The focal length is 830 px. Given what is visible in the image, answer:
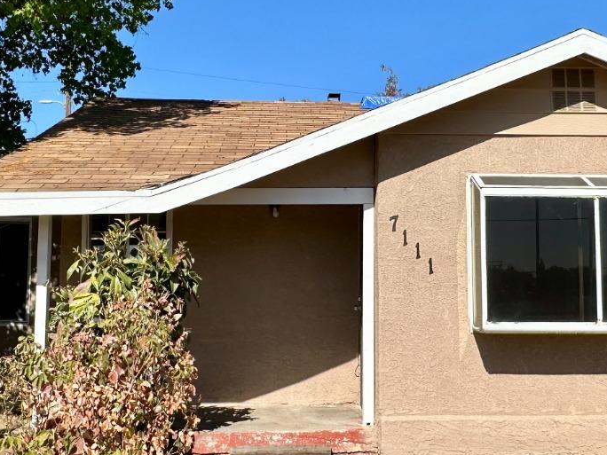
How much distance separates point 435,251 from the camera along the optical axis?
25.6 feet

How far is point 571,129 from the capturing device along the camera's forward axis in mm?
7983

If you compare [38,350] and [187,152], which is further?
[187,152]

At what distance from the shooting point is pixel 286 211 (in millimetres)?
9474

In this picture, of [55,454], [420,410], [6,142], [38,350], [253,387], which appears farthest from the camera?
[6,142]

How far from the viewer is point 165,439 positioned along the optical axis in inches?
201

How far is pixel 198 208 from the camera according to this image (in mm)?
9456

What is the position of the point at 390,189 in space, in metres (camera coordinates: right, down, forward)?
(0.84, -0.37, 7.87)

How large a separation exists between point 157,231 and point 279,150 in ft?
6.60

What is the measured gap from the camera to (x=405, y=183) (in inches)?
310

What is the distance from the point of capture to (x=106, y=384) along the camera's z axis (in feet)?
15.4

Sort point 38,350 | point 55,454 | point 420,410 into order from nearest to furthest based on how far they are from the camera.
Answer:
point 55,454
point 38,350
point 420,410

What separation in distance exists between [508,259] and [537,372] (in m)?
1.15

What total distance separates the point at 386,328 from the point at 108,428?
147 inches

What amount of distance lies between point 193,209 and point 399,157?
8.92 ft

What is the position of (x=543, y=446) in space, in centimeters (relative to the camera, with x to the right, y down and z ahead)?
(224, 204, 770)

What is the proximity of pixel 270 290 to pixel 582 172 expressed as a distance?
361 cm

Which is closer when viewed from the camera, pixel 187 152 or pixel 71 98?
pixel 187 152

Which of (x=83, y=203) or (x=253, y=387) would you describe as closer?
(x=83, y=203)

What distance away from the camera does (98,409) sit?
4436mm

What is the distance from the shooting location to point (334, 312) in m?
9.39

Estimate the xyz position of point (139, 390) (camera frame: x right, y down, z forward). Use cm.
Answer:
(-94, 94, 486)

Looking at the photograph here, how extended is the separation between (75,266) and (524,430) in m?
4.32
